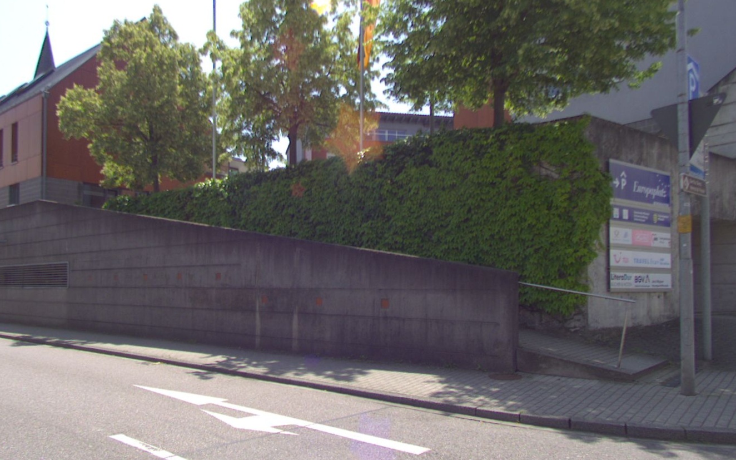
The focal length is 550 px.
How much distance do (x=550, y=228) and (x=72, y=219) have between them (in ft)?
45.3

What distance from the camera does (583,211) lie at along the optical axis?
10.1 metres

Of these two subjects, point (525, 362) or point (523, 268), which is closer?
point (525, 362)

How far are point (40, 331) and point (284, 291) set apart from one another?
11.0 m

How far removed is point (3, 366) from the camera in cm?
969

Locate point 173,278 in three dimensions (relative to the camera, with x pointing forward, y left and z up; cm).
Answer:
(1326, 482, -116)

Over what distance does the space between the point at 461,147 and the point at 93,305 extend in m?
11.3

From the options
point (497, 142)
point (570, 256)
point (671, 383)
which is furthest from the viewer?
point (497, 142)

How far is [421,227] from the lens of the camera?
1189 centimetres

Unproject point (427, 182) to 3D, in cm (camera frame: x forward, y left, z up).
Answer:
(1189, -120, 94)

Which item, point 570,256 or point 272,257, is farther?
point 272,257

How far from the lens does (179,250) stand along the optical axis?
13173mm

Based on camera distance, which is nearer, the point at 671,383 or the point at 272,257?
the point at 671,383

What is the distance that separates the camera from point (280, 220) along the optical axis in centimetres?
1457

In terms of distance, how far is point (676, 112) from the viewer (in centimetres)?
760

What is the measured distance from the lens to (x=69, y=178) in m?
23.5

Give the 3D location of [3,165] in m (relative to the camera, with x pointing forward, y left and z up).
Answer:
(24.79, 17.37, 3.05)

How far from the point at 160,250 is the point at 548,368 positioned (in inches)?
379

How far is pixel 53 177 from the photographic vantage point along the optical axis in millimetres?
22893

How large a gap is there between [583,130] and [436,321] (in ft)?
13.9

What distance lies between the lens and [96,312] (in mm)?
15312

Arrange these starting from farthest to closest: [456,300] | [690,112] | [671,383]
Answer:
[456,300], [671,383], [690,112]

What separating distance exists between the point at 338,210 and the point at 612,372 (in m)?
7.14
